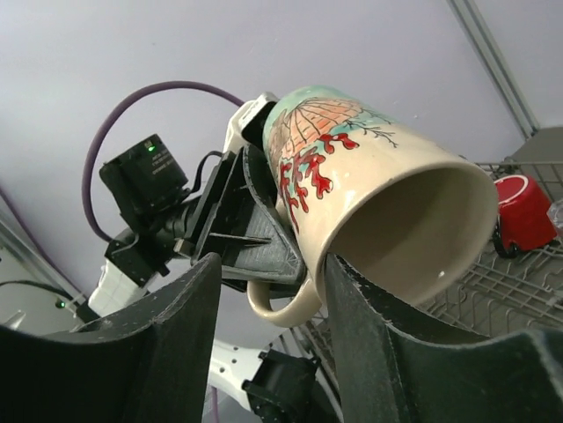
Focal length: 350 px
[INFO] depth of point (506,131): 82 cm
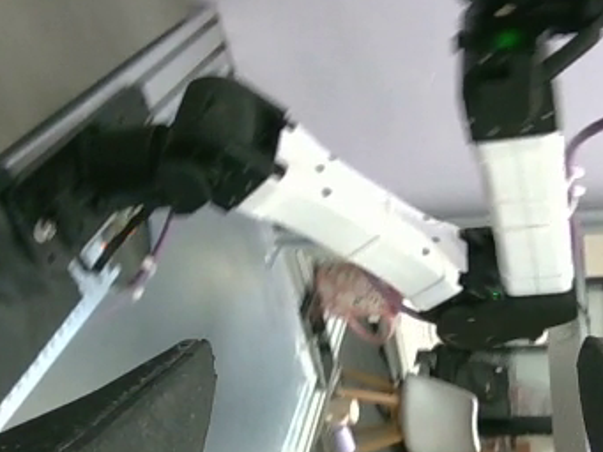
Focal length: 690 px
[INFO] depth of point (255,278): 85 cm
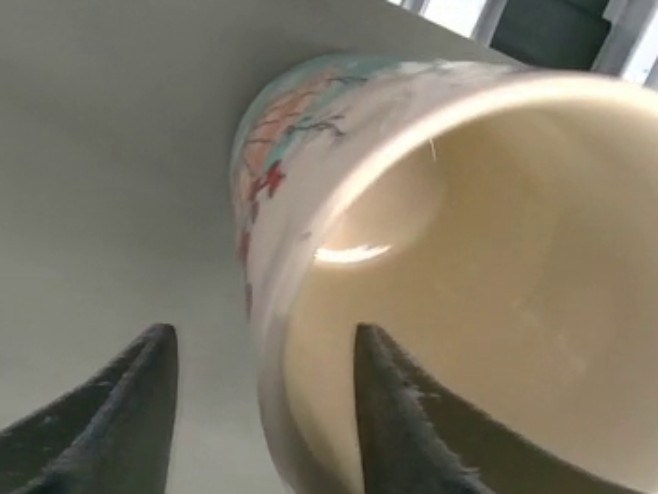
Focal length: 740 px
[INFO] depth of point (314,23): 24 cm
